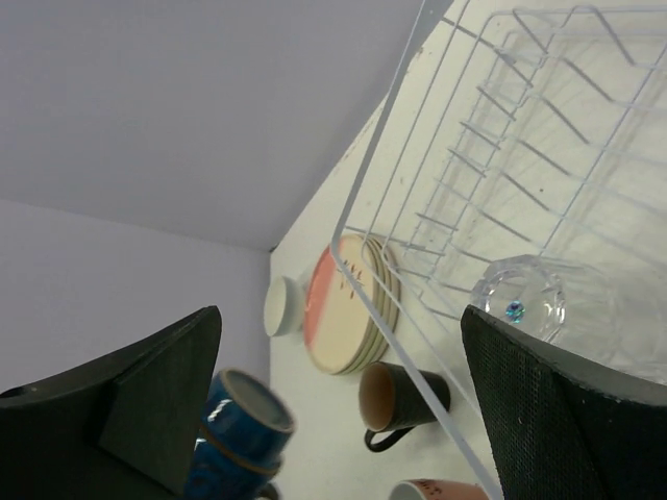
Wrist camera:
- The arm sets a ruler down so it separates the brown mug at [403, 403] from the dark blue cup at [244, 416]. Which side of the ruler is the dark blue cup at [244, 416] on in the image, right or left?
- left
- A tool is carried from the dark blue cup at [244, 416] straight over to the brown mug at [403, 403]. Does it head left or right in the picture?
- right
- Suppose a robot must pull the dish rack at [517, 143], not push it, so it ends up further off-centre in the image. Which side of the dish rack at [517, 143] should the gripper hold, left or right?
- right
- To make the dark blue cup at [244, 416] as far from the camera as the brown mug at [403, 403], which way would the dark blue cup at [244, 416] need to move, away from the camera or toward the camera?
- away from the camera
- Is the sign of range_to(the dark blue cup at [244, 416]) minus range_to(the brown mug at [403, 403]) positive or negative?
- negative
